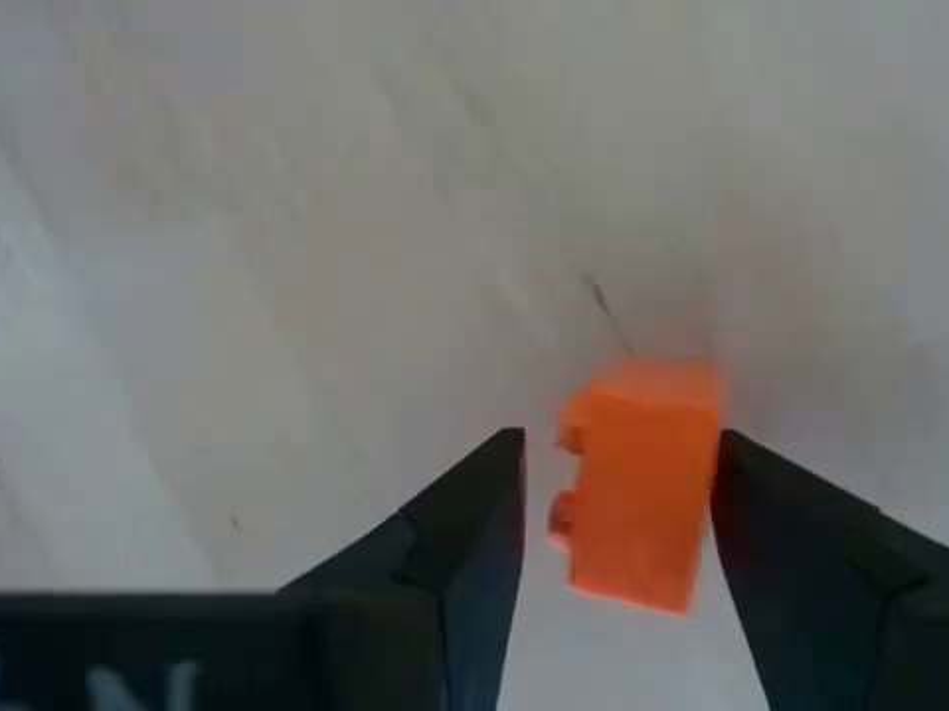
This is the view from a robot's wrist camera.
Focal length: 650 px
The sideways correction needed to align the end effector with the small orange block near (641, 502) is 0.2 centimeters right.
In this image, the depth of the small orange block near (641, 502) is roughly 9.8 centimeters.
